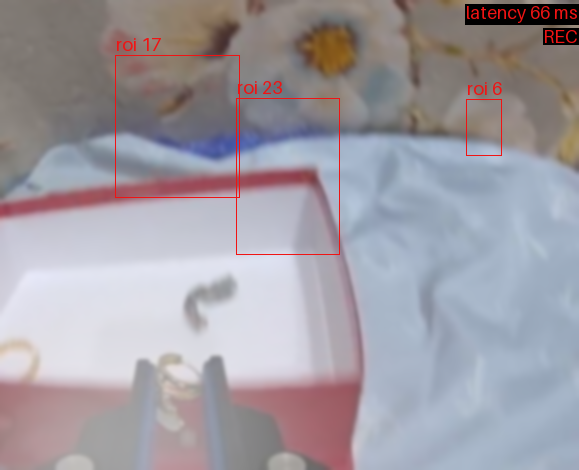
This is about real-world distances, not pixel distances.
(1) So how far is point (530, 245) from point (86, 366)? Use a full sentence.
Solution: The distance separating point (530, 245) and point (86, 366) is roughly 43.8 cm.
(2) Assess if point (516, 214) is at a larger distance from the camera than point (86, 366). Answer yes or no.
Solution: yes
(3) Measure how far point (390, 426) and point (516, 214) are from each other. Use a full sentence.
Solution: Point (390, 426) and point (516, 214) sit about 27.6 cm from each other.
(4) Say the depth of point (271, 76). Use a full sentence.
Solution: Point (271, 76) has a depth from the camera of 53.4 cm.
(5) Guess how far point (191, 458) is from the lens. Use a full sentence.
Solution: Relative to the camera, point (191, 458) sits at a depth of 26.1 cm.
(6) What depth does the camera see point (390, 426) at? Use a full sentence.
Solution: Point (390, 426) is at a depth of 30.2 cm.
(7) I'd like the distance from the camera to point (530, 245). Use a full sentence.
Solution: The camera is separated from point (530, 245) by 45.0 cm.
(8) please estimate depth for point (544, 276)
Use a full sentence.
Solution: Relative to the camera, point (544, 276) sits at a depth of 42.4 cm.
